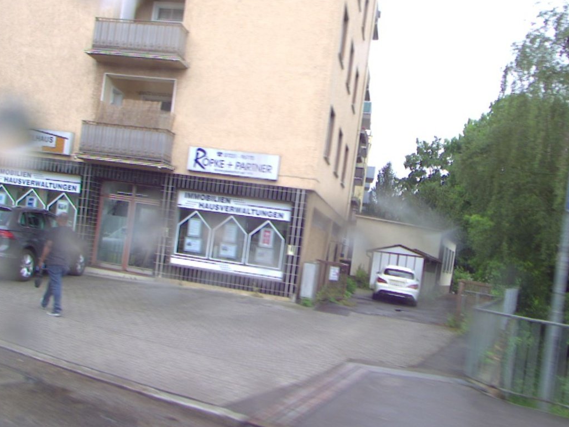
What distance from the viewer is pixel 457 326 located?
14758mm

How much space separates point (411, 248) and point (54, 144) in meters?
21.2

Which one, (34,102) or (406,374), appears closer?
(406,374)

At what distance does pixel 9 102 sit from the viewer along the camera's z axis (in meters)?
17.0

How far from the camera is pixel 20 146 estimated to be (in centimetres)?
1666

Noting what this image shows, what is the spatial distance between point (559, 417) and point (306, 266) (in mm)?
9610

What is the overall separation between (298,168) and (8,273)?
7.58 metres

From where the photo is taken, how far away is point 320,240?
1886cm

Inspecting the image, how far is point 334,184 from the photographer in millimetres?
19017

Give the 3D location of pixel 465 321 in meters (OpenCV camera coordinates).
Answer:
(4.91, 2.83, 14.60)

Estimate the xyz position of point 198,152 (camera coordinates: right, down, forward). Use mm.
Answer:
(-2424, -1627, 15525)

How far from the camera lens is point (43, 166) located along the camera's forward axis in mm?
16616

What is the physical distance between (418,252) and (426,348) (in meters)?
20.9

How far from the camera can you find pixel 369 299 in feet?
70.5

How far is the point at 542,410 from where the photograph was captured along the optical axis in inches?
635

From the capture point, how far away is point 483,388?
7.24 m

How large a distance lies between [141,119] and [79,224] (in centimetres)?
360

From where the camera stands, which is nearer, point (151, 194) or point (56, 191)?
point (56, 191)

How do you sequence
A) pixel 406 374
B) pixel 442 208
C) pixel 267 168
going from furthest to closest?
pixel 442 208
pixel 267 168
pixel 406 374

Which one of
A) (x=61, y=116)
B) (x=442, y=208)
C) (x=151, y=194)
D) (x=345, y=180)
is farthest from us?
(x=442, y=208)

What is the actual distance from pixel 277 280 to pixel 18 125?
9.16 metres

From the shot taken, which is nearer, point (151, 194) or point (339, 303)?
point (339, 303)

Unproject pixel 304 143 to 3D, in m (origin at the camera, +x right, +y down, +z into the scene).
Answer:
(0.56, -1.82, 15.11)
